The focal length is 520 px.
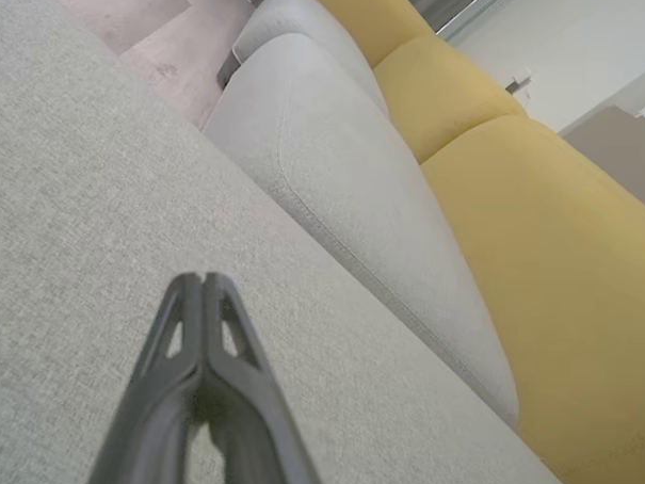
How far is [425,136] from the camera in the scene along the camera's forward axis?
6.013 ft

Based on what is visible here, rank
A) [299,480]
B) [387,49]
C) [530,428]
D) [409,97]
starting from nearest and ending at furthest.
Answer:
[299,480] < [530,428] < [409,97] < [387,49]

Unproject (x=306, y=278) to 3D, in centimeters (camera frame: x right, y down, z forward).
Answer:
(-1.2, 2.5, 35.7)

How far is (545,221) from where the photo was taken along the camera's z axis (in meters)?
1.204

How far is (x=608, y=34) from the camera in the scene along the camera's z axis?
7.175 feet

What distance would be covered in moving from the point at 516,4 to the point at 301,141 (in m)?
2.731

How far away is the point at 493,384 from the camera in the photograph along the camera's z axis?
78.3 cm

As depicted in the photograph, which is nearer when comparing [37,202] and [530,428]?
[37,202]

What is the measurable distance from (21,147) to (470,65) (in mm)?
2152

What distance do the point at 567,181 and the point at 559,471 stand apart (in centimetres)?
67.0

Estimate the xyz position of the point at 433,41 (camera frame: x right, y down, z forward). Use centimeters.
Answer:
(49.1, -92.3, 256.4)

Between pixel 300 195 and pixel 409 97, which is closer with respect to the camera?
pixel 300 195

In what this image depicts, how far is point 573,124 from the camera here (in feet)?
6.379

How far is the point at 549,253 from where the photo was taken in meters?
1.124

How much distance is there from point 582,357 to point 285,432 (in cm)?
94.2

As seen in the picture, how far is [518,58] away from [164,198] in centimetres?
259.9

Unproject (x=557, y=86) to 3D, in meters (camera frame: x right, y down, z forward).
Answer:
(0.853, -0.580, 2.176)

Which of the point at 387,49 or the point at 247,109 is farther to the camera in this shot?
the point at 387,49

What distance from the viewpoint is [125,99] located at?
313mm

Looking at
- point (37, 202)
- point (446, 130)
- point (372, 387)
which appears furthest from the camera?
point (446, 130)

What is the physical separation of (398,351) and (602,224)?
2.762ft

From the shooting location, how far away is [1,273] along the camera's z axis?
0.155 metres

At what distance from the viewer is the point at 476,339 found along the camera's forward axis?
79.7 centimetres
